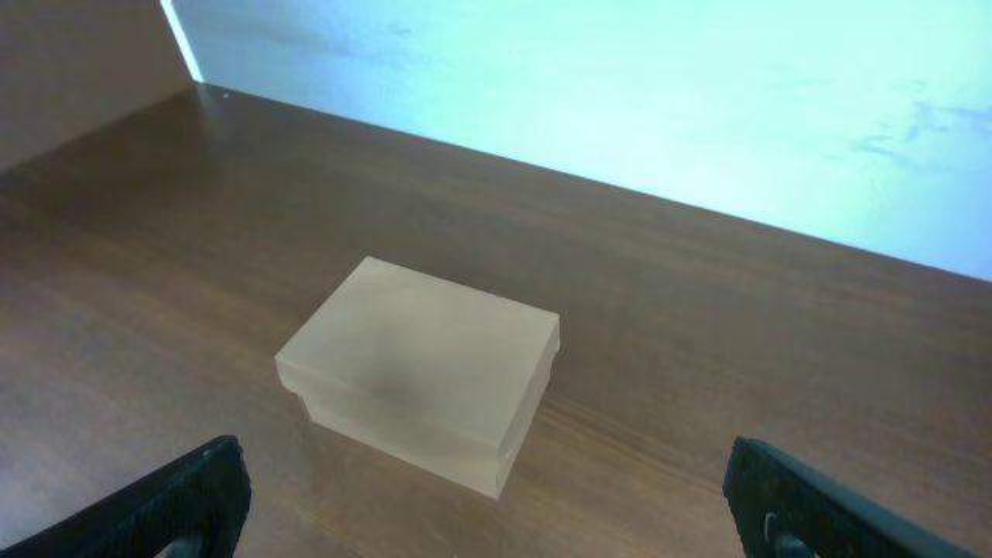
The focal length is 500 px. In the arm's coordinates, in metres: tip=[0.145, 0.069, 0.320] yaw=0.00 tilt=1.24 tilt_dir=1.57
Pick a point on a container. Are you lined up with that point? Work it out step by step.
Container: pixel (419, 372)
Going straight down, the gripper lands: below the picture
Offset right in the picture ≈ -0.057 m
Offset up in the picture ≈ 0.189 m
Picture right, in the arm's axes = (cos(yaw), sin(yaw)) = (cos(0.00), sin(0.00)) = (1.000, 0.000)
Picture up, in the arm's axes = (-sin(yaw), cos(yaw)) = (0.000, 1.000)
Move = offset right × picture right + offset up × picture up = -0.057 × (1.000, 0.000) + 0.189 × (0.000, 1.000) = (-0.057, 0.189) m
Target = tip + move = (0.145, 0.069) + (-0.057, 0.189) = (0.088, 0.258) m
Length of the move = √((-0.057)² + 0.189²) = 0.197 m
Lined up (within 0.02 m)? 0.197 ≥ 0.02, so no
